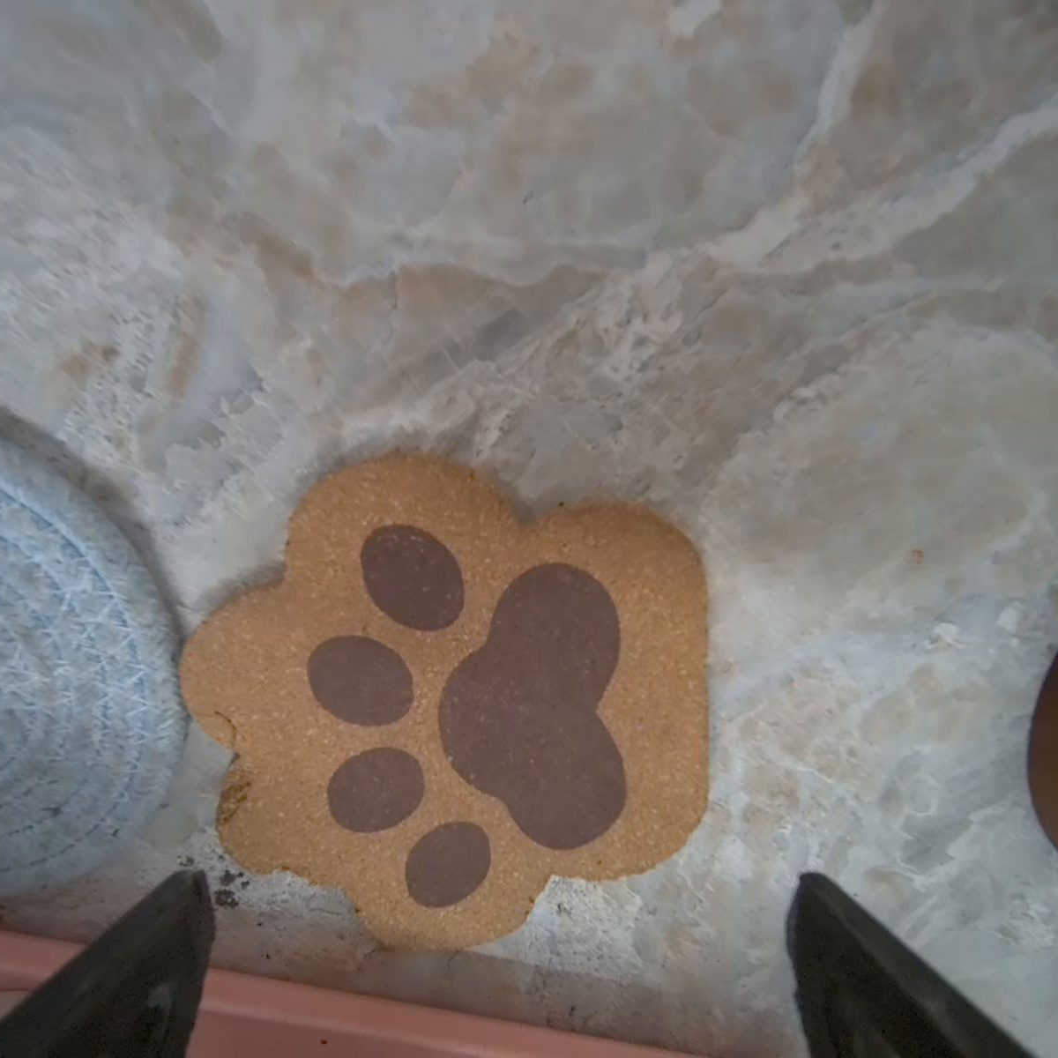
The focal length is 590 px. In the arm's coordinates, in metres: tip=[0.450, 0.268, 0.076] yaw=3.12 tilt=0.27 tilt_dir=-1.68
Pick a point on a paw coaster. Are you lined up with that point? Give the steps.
Paw coaster: at (456, 697)
Going straight down, the gripper lands at: (473, 754)
Error right in the picture ≈ -0.004 m
Error up in the picture ≈ 0.014 m
Picture right, in the arm's axes = (cos(yaw), sin(yaw)) = (cos(3.12), sin(3.12)) = (-1.000, 0.022)
Picture up, in the arm's axes = (-sin(yaw), cos(yaw)) = (-0.022, -1.000)
Move = error right × picture right + error up × picture up = -0.004 × (-1.000, 0.022) + 0.014 × (-0.022, -1.000) = (0.004, -0.014) m
Goal = tip + move = (0.450, 0.268) + (0.004, -0.014) = (0.454, 0.254) m
Length of the move = √(0.004² + (-0.014)²) = 0.015 m
Lined up (within 0.02 m)? 0.015 < 0.02, so yes
